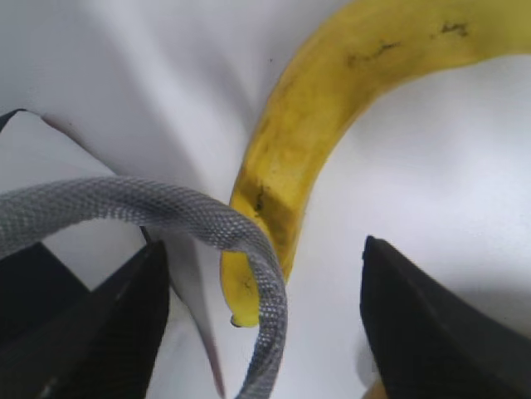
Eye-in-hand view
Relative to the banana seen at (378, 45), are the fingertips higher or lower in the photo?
lower
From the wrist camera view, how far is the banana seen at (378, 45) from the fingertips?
8.2 centimetres
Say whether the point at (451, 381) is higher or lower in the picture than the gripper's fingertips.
lower
